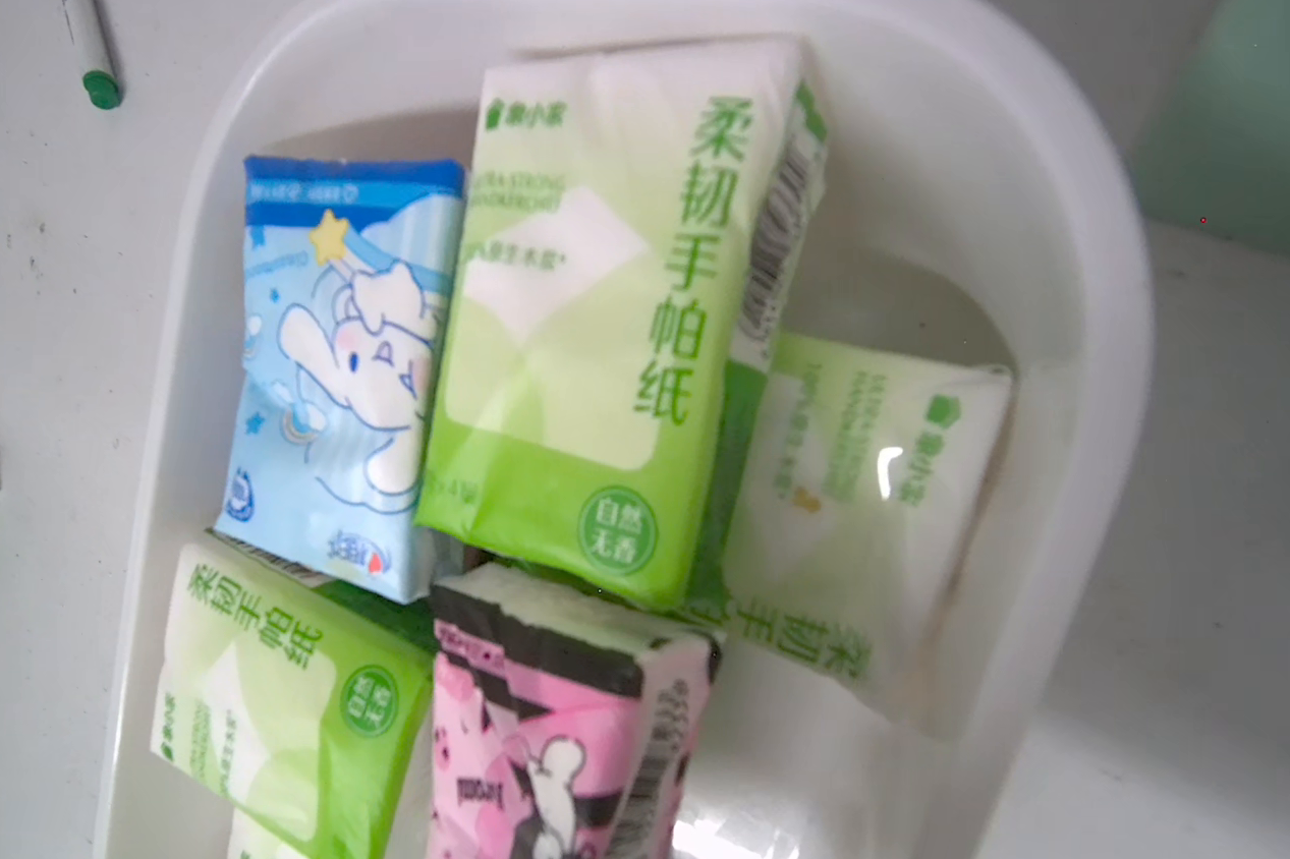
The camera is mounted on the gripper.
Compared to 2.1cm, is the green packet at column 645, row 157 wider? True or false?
True
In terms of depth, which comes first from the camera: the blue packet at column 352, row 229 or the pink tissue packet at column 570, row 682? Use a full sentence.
Between the blue packet at column 352, row 229 and the pink tissue packet at column 570, row 682, the lens is nearest to the pink tissue packet.
